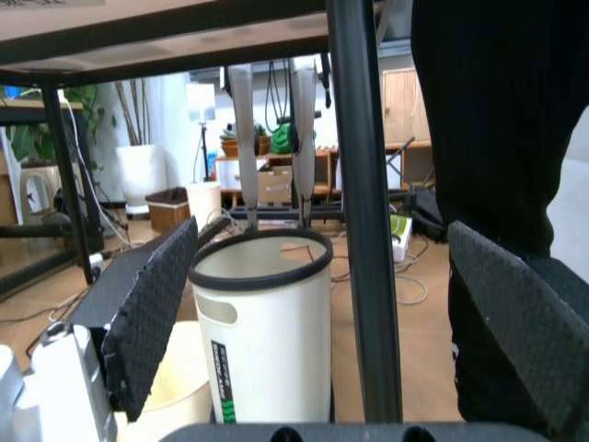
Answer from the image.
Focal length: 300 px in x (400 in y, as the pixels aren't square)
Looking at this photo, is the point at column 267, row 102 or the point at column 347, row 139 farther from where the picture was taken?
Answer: Looks like the point at column 267, row 102.
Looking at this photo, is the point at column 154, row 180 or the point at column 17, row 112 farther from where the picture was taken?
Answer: Looks like the point at column 154, row 180.
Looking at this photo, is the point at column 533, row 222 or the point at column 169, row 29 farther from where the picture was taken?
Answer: Looks like the point at column 169, row 29.
